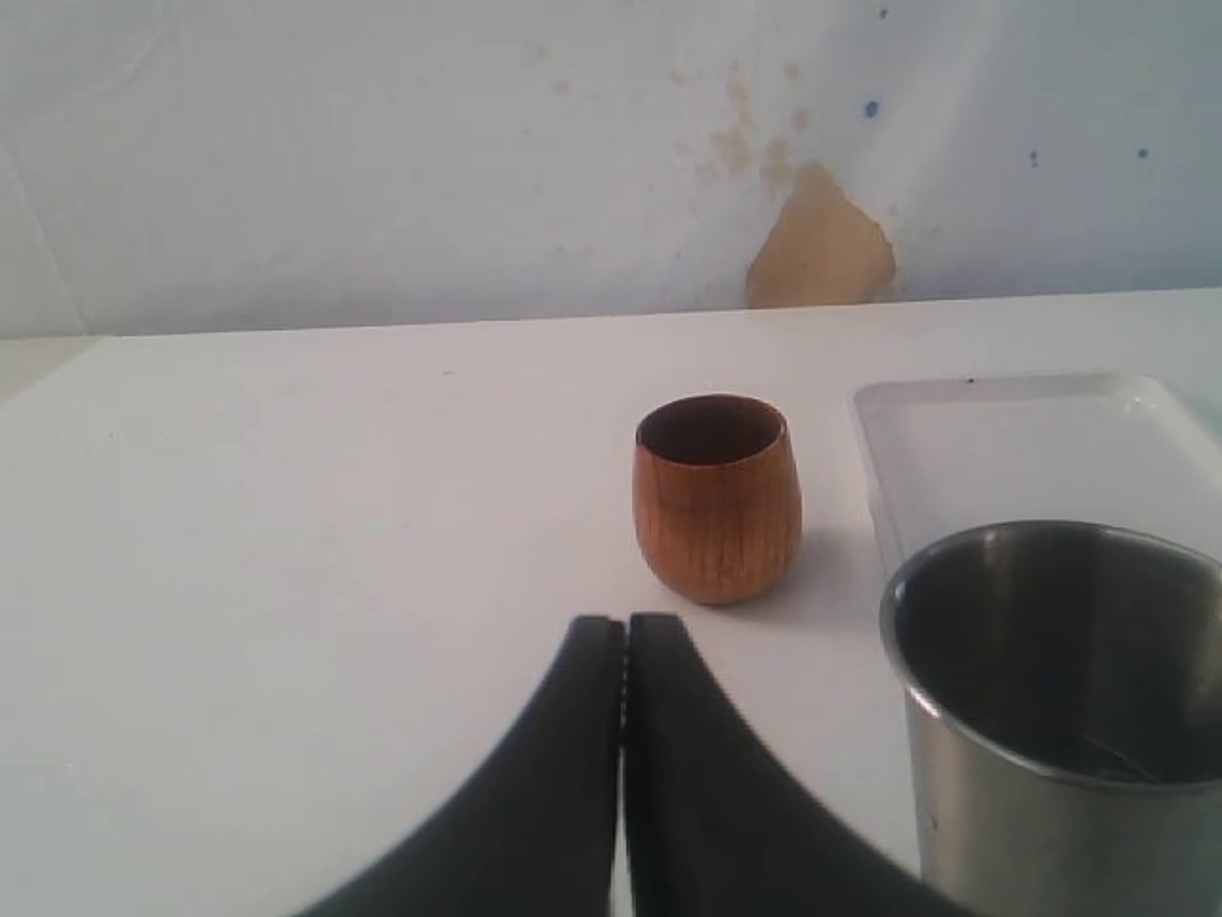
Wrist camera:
**Could you tell me the width of the wooden cup, in centimetres? A rough figure will do.**
7 cm

**Is the steel tumbler farther from the camera than the wooden cup, or is it the other way around?**
The wooden cup

